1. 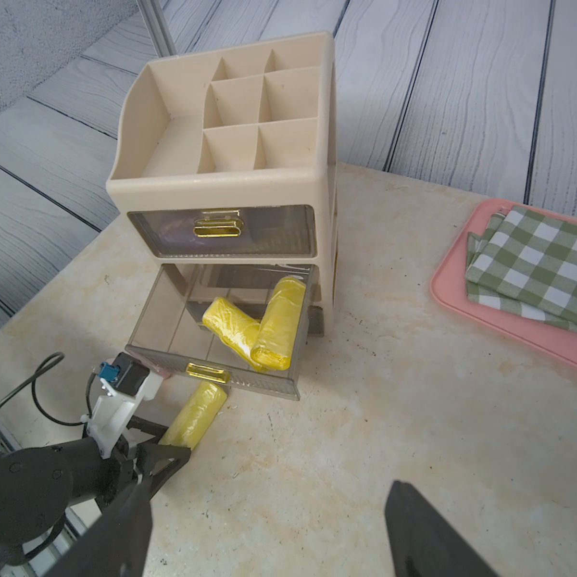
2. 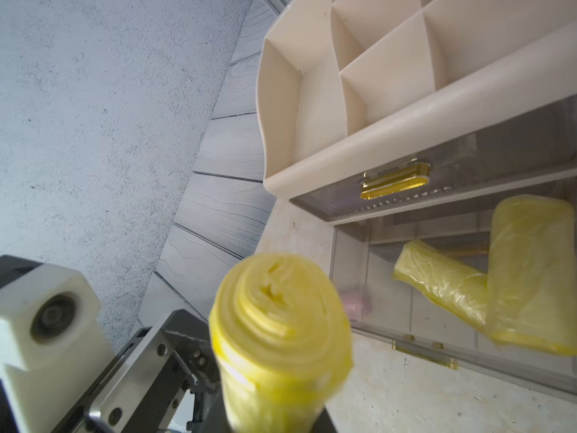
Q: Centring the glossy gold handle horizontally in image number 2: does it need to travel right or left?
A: left
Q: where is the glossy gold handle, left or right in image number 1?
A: left
